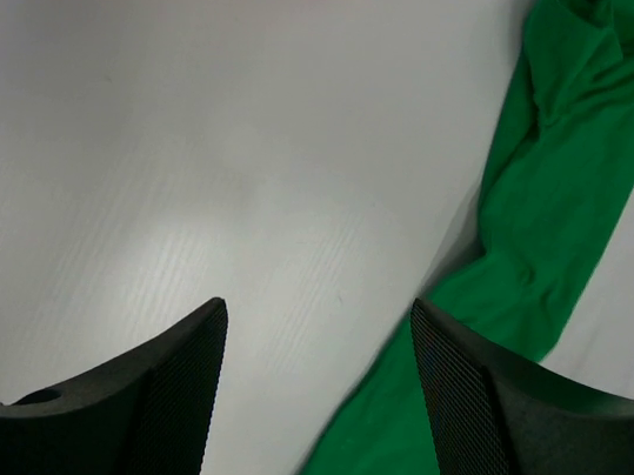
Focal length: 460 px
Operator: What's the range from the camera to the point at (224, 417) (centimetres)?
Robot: Its depth is about 34.2 cm.
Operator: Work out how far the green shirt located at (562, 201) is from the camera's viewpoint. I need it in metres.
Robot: Looks like 0.382 m.
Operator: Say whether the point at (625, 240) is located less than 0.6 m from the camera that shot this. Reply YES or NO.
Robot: YES
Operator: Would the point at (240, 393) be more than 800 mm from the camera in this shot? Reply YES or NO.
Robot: NO
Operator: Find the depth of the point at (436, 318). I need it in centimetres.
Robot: I'd estimate 12.2 cm.
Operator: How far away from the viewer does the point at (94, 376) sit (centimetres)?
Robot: Maybe 8.5 cm.
